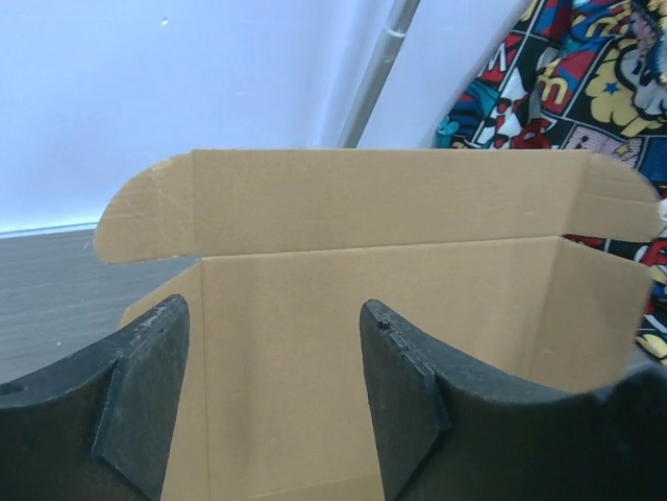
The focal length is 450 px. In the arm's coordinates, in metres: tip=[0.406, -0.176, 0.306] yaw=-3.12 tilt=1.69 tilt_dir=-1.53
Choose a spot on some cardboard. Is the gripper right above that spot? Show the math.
Cardboard: at (321, 230)
Spot straight below the gripper: below the image
Error right in the image ≈ 0.033 m
Error up in the image ≈ 0.095 m
Image right, in the arm's axes = (cos(yaw), sin(yaw)) = (cos(-3.12), sin(-3.12)) = (-1.000, -0.022)
Image up, in the arm's axes = (-sin(yaw), cos(yaw)) = (0.022, -1.000)
Move = error right · image right + error up · image up = 0.033 · (-1.000, -0.022) + 0.095 · (0.022, -1.000) = (-0.031, -0.096) m
New position = tip + move = (0.406, -0.176) + (-0.031, -0.096) = (0.375, -0.272) m
Distance to move = √((-0.031)² + (-0.096)²) = 0.101 m
Lined up (within 0.02 m)? 0.101 ≥ 0.02, so no
